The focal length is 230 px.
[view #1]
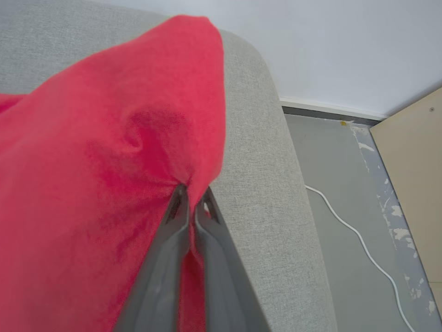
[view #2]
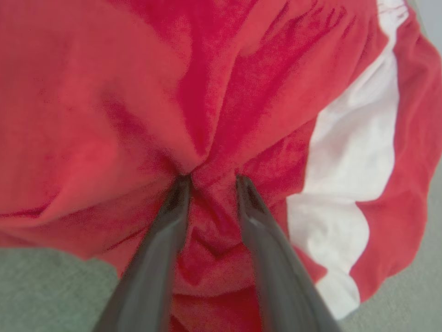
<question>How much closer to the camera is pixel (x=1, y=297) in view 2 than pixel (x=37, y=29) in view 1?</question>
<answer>13.6 centimeters</answer>
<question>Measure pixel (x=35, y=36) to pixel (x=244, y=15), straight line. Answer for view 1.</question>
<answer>About 42.3 centimeters</answer>
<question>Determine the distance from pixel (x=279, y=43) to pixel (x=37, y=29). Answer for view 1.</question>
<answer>About 50.2 centimeters</answer>
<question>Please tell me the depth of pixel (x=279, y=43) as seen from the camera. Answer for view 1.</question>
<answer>About 55.0 centimeters</answer>
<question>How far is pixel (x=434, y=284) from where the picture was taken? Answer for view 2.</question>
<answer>About 16.7 centimeters</answer>
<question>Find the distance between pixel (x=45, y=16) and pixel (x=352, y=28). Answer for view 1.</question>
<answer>About 59.6 centimeters</answer>
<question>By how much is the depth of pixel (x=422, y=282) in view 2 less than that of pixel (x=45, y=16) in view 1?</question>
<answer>5.2 centimeters</answer>
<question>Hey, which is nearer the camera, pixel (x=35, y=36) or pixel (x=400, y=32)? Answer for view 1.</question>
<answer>Pixel (x=35, y=36)</answer>
